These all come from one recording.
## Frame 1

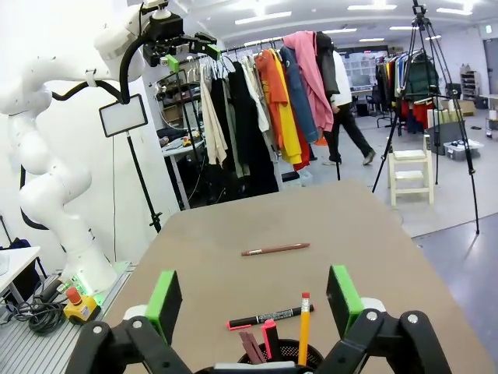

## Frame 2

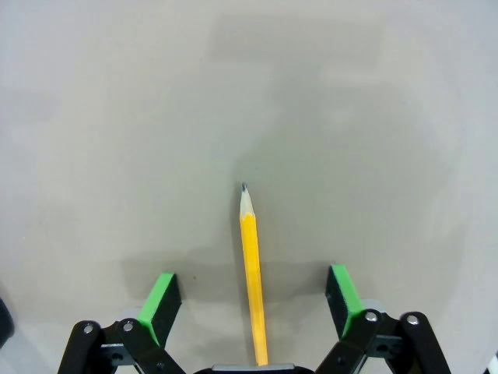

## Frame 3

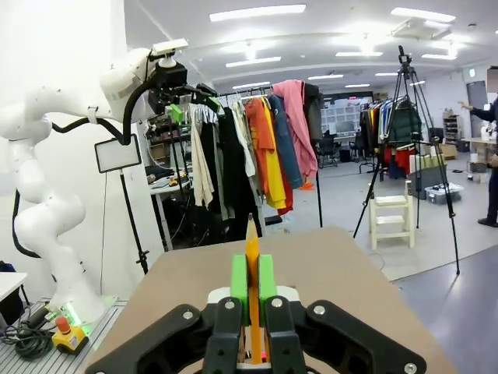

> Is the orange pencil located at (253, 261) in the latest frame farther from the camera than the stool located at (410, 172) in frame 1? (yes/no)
no
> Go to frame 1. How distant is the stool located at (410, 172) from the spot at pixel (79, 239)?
2.77 m
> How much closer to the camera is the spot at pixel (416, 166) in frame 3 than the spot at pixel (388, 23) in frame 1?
1.28 m
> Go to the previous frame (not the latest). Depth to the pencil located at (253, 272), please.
0.14 m
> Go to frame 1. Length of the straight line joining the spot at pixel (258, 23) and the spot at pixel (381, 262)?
5.41 m
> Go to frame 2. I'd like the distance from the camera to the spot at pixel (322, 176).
0.13 m
